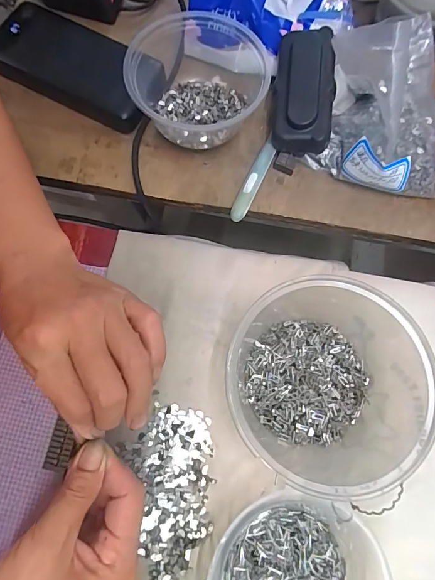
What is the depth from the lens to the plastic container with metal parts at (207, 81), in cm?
32.0
